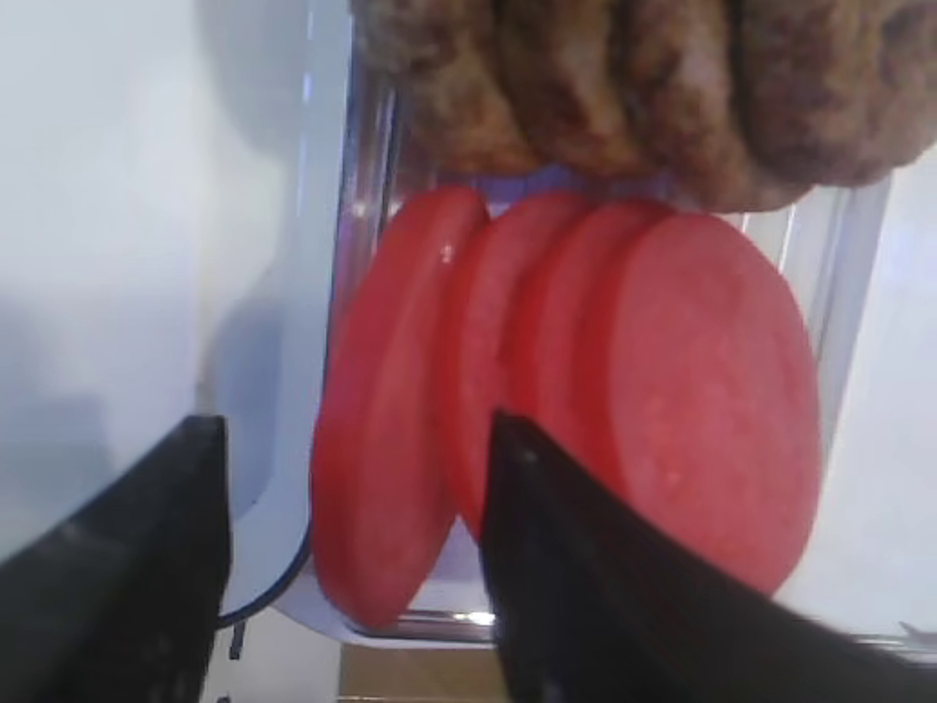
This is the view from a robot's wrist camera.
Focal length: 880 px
left-right and up-down from the tool axis to the brown patties at pixel (604, 20)	Right: 1.5 inches / up: 2.3 inches.
TCP to the brown patties at pixel (604, 20) along tool axis	1.6 inches.
fingertip distance (the red slices at pixel (575, 390))	2.1 inches.
